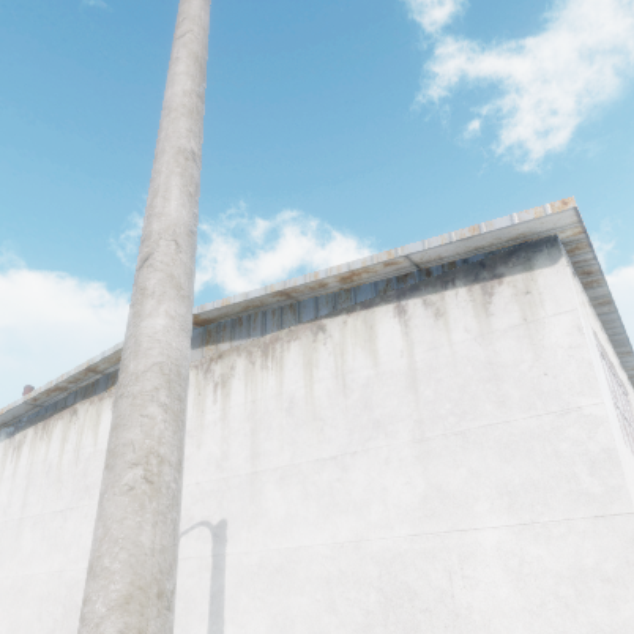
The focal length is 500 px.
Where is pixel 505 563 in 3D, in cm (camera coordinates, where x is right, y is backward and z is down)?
(249, -637, 325)

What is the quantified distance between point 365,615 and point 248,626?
7.53ft

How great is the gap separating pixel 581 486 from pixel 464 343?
104 inches

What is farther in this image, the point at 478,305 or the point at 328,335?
the point at 328,335

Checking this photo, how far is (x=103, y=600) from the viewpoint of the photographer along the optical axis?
240 centimetres

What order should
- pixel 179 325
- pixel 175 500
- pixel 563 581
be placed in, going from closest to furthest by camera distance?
pixel 175 500 < pixel 179 325 < pixel 563 581

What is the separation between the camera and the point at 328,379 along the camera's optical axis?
9191 millimetres

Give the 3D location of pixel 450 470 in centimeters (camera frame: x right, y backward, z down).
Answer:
(199, -724, 228)

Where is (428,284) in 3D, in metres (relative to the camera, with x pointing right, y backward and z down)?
(1.95, -8.56, -0.54)

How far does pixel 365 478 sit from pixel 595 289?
555 centimetres

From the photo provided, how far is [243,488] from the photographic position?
376 inches

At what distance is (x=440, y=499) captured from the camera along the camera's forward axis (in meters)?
7.19

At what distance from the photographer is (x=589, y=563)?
579 centimetres

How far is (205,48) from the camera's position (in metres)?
4.30

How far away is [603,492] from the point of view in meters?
5.94

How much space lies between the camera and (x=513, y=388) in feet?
23.2

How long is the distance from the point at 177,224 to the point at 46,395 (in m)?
12.9

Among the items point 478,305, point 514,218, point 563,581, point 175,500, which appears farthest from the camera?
point 478,305

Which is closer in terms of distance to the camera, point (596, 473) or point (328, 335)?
point (596, 473)

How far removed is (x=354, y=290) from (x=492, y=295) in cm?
273

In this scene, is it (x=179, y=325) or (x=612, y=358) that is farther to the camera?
(x=612, y=358)

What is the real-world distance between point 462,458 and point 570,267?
3.53 meters

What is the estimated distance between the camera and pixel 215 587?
9.17m
